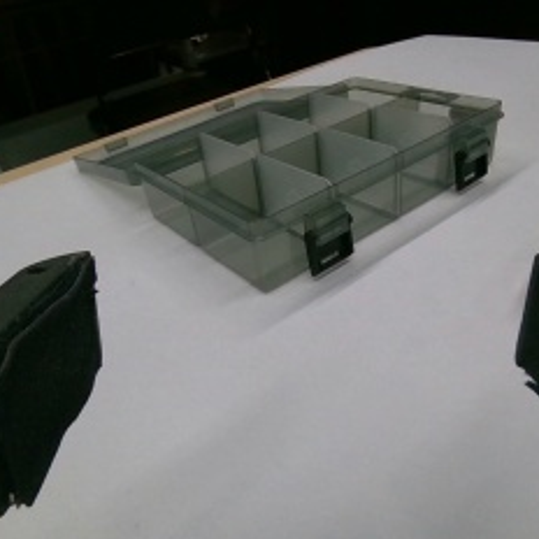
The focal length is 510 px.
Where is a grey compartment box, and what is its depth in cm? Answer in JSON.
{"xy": [289, 168], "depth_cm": 26.7}
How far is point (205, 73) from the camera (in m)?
1.74
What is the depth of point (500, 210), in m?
0.29
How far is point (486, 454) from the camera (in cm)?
16.4
